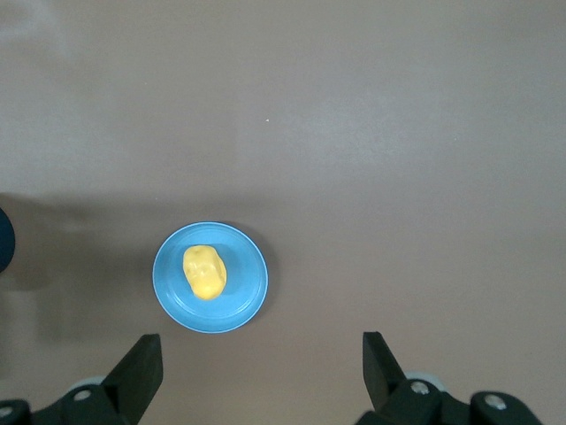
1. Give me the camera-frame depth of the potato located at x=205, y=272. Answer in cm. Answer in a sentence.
Looking through the camera, the potato located at x=205, y=272 is about 54.7cm away.
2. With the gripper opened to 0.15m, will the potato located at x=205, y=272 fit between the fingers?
yes
